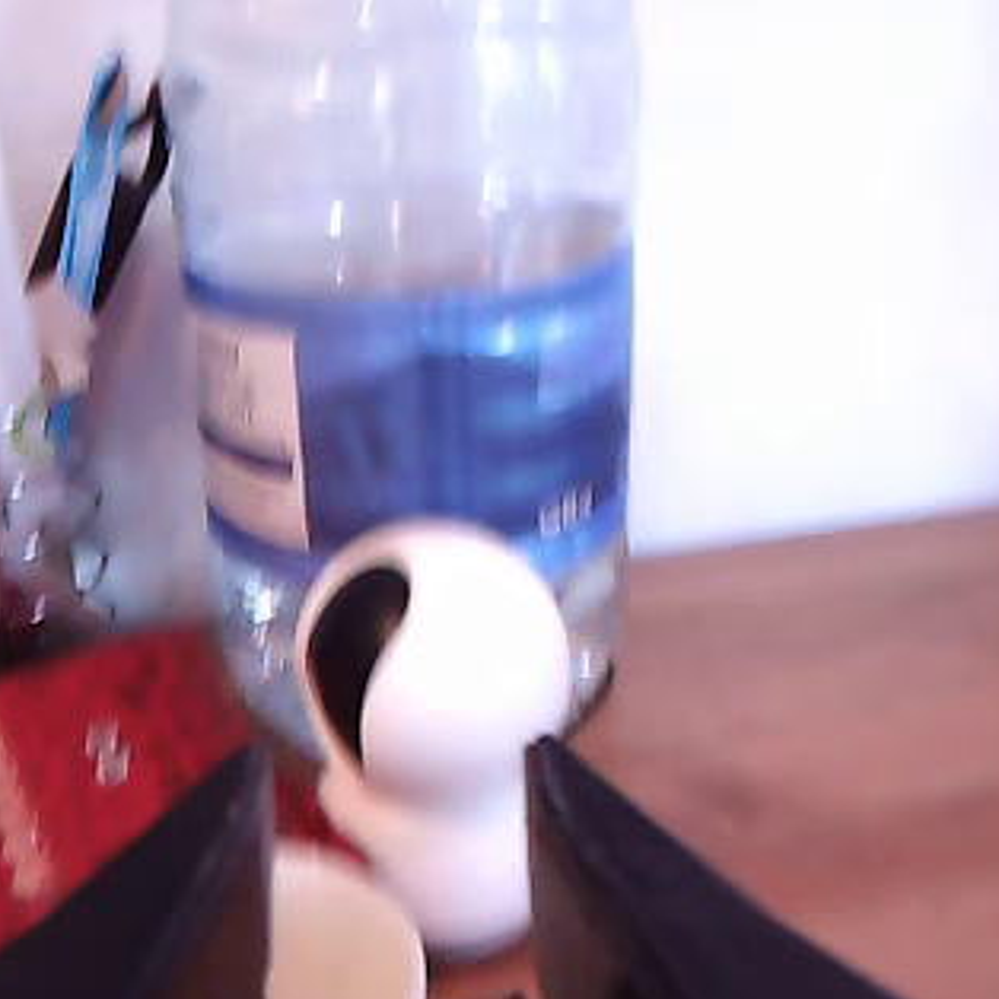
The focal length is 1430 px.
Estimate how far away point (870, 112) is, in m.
0.565
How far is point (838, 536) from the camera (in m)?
0.642
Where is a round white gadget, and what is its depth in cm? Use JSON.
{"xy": [434, 660], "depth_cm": 37.1}
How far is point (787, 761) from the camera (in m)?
0.486
